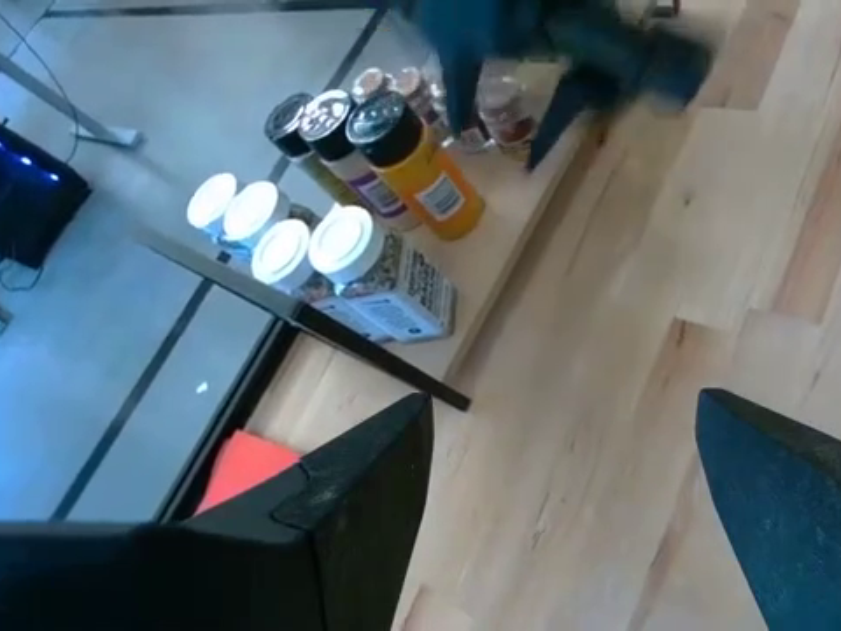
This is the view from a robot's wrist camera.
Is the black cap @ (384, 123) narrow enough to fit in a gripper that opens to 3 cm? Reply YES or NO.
NO
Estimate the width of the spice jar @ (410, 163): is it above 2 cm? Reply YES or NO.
YES
